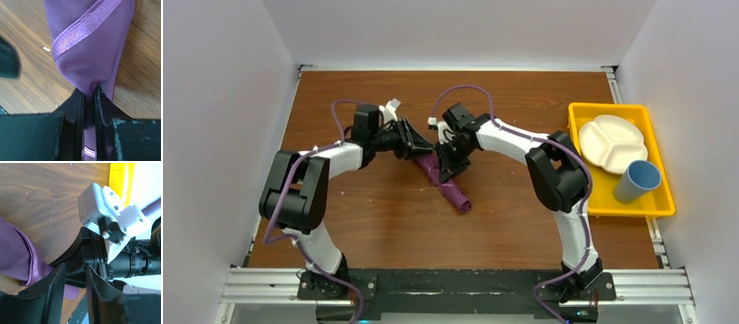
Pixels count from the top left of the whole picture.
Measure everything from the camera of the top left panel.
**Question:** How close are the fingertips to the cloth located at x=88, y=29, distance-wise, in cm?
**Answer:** 6.5 cm

